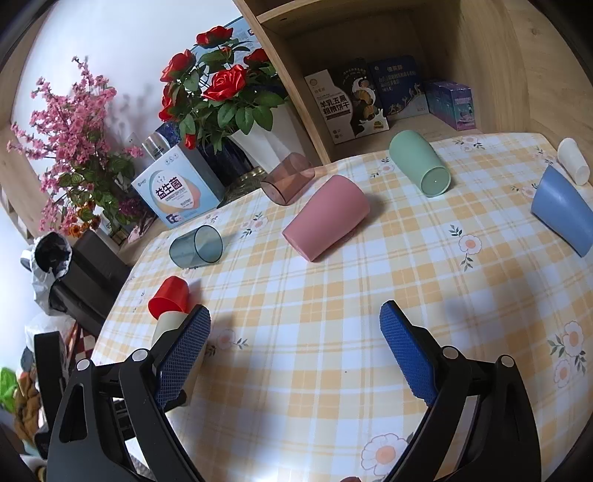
**How far is the surface at (334, 398) located from the surface at (456, 151), in millimetres? Digits only.**
446

**How far does the surface at (237, 325) lie from the point of view of this shot, in millimetres? Digits only.**
279

**Depth to the surface at (153, 299), please. In millimetres, please. Digits only.**
305

**How much farther into the scene does the surface at (215, 408) lie than the surface at (379, 432), in millimetres? Digits only.**
73

**distance camera the surface at (334, 398)
In millimetres, please. Digits only.**
169

**Seen from the camera, which is farther off, the surface at (456, 151) or the surface at (239, 438)?**
surface at (456, 151)

**The surface at (239, 438) and the surface at (153, 299): distance, in millimetres? Digits only.**
242

